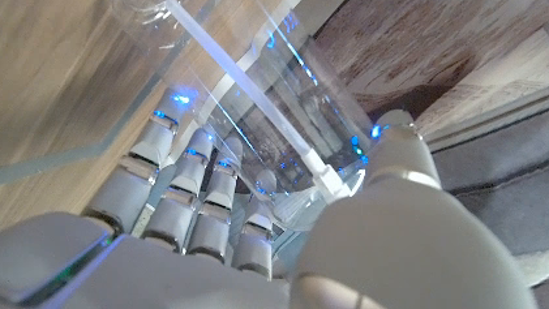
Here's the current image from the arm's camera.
At what distance from the camera does the spot at [3, 26] appear?
It's about 10.1cm away.

What's the depth of the spot at [543, 171] in this frame?
It's roughly 32.3cm from the lens.

If I'm looking through this camera, how far away is the spot at [479, 205]?
It's about 34.8cm away.

